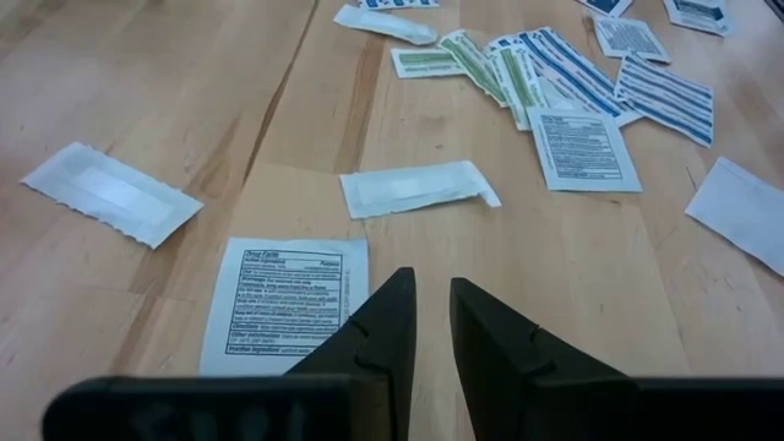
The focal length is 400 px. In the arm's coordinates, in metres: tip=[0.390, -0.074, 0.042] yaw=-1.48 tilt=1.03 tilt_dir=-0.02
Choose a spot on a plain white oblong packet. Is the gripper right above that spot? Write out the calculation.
Plain white oblong packet: pixel (82, 178)
Going straight down, the gripper lands at: (409, 335)
Offset right in the image ≈ -0.124 m
Offset up in the image ≈ 0.051 m
Image right, in the arm's axes = (cos(yaw), sin(yaw)) = (cos(-1.48), sin(-1.48)) = (0.091, -0.996)
Image up, in the arm's axes = (-sin(yaw), cos(yaw)) = (0.996, 0.091)
Move = offset right * image right + offset up * image up = -0.124 * (0.091, -0.996) + 0.051 * (0.996, 0.091) = (0.040, 0.128) m
Goal = tip + move = (0.390, -0.074) + (0.040, 0.128) = (0.430, 0.054) m
Distance to move = sqrt(0.040^2 + 0.128^2) = 0.134 m
Lined up (within 0.02 m)? 0.134 >= 0.02, so no
